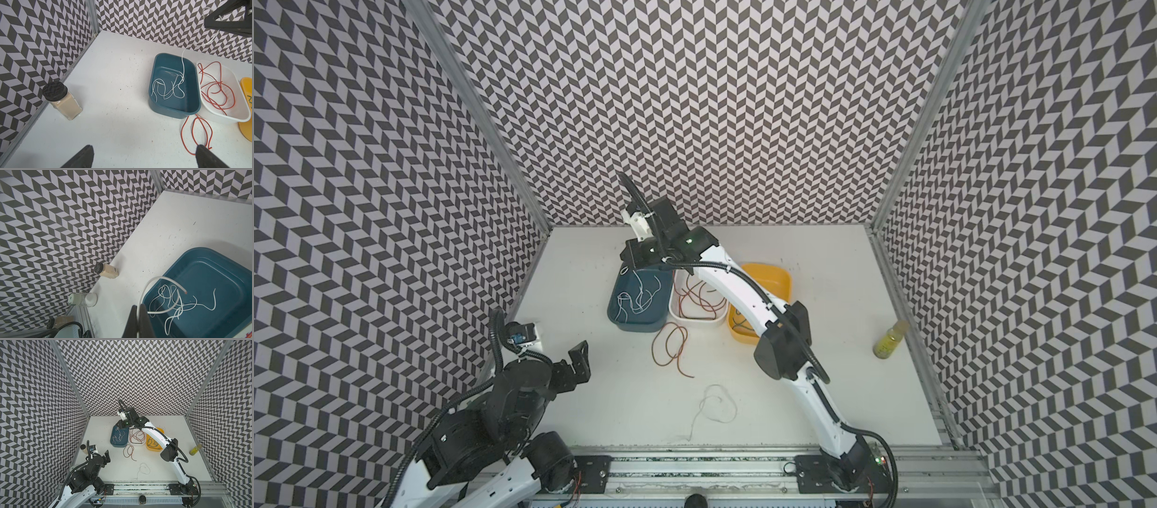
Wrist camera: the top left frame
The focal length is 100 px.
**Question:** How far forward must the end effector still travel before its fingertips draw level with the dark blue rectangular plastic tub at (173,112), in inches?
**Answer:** 7.5 in

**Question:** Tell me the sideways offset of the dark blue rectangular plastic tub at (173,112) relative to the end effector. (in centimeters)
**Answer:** 11.0 cm right

